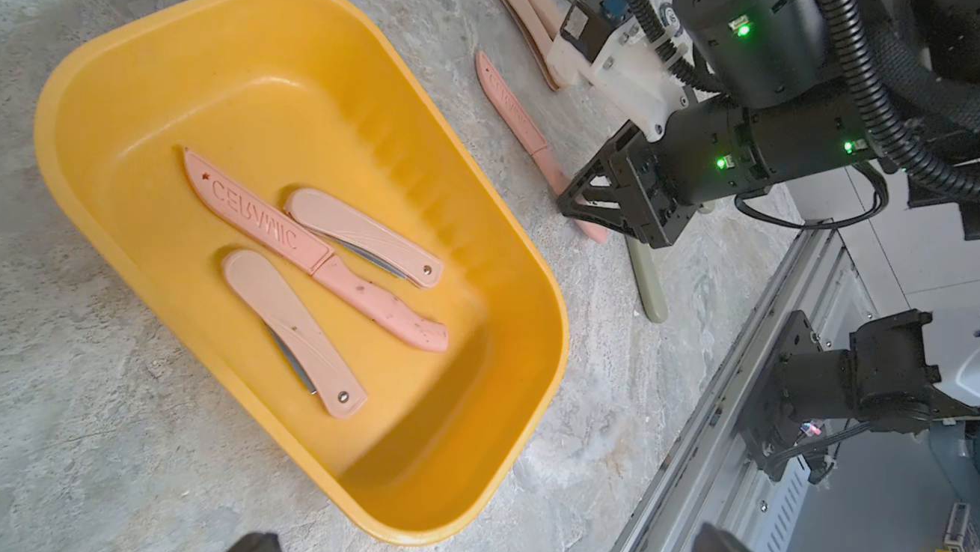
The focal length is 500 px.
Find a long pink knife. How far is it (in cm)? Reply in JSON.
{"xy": [512, 112], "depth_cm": 39.1}
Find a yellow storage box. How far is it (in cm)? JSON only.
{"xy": [51, 128], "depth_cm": 17.5}
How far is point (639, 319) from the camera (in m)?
0.43
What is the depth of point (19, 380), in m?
0.20
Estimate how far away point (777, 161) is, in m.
0.27
